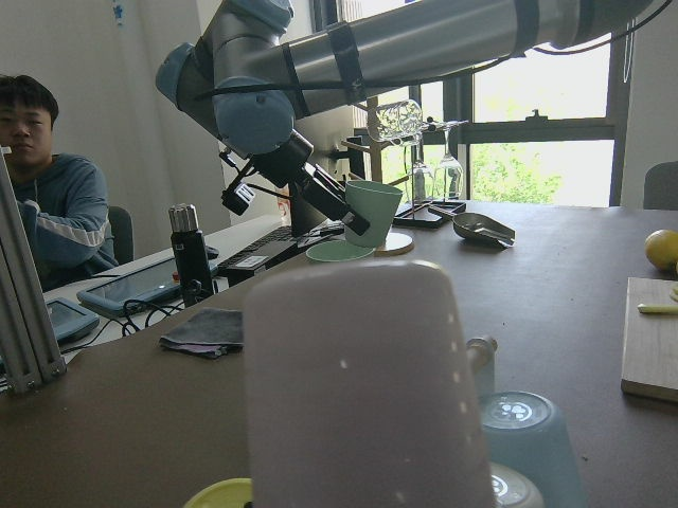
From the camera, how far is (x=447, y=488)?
0.097 metres

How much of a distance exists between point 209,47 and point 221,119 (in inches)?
3.87

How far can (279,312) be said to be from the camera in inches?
3.93

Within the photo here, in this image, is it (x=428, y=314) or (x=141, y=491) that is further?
(x=141, y=491)

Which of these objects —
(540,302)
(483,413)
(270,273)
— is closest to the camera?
(483,413)

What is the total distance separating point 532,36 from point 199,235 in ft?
2.663

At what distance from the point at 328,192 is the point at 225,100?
208 mm

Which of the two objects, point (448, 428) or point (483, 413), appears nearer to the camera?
point (448, 428)

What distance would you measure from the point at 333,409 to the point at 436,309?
0.029 m

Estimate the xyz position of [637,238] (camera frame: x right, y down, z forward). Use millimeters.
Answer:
(623, -38, 1030)

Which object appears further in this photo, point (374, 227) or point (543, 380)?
point (374, 227)

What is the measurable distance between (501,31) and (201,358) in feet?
1.828

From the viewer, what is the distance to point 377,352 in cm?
9.7

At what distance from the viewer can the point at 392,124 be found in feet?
3.371

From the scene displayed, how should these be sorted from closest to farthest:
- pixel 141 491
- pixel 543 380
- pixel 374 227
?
pixel 141 491, pixel 543 380, pixel 374 227

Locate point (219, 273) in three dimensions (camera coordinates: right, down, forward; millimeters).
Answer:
(-328, 46, 1350)

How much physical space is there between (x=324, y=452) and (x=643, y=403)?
0.551 meters

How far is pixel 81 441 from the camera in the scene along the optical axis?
1.796 feet

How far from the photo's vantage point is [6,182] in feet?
2.015

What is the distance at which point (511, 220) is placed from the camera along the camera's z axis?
48.82 inches

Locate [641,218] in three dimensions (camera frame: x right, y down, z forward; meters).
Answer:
(0.711, -0.091, 1.158)

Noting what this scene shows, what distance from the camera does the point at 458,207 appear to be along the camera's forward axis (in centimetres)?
134.2

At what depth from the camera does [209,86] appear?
0.577m
